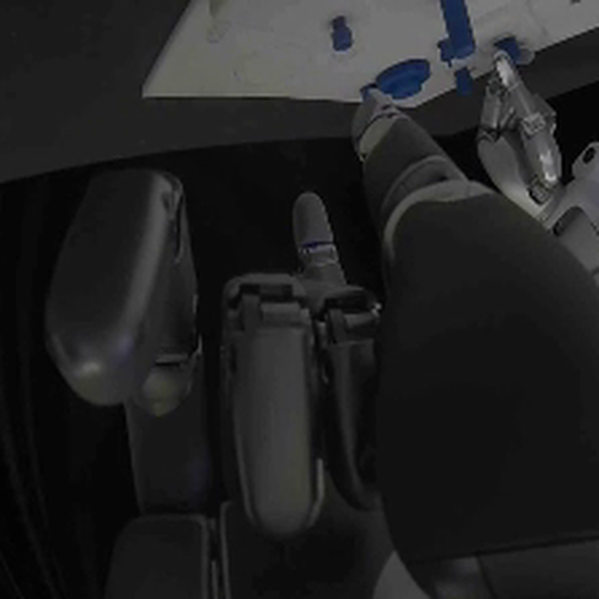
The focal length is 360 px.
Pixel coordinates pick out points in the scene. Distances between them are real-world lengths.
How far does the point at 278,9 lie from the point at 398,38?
0.367 feet

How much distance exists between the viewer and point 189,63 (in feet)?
0.784

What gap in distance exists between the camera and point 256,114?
0.386 meters

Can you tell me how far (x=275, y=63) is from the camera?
273mm

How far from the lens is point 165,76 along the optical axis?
0.810 feet

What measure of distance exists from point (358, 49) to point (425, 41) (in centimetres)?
6.9

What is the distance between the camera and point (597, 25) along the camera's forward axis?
0.252 metres

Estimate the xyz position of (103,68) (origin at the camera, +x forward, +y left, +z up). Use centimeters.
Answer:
(22.0, 14.5, 12.0)

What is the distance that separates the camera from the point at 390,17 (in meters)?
0.208

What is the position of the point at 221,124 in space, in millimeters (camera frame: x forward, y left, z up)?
(384, 92, 150)

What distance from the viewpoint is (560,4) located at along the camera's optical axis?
0.209m

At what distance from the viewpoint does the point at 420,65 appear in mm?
321

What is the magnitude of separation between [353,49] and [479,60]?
0.177 metres

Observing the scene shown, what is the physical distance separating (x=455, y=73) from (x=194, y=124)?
30.5 cm

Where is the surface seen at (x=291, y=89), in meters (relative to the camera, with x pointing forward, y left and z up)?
(0.334, 0.014, 0.163)

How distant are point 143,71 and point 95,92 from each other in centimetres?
4.3

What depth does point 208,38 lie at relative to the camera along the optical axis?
21.6 centimetres
